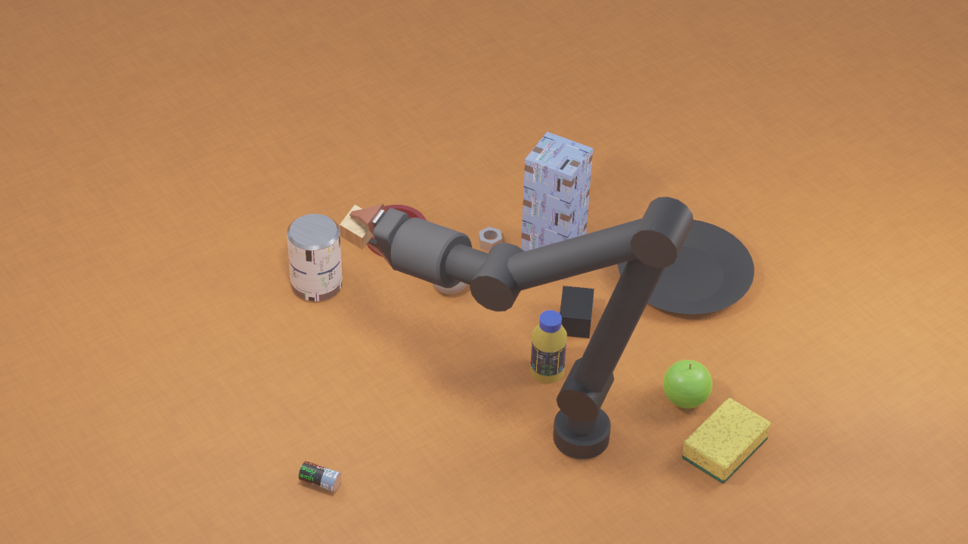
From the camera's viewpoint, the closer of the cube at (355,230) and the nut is the cube.
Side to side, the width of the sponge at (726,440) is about 0.07 m.
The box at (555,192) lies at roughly 2.59 m from the camera.
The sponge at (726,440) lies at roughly 2.44 m from the camera.
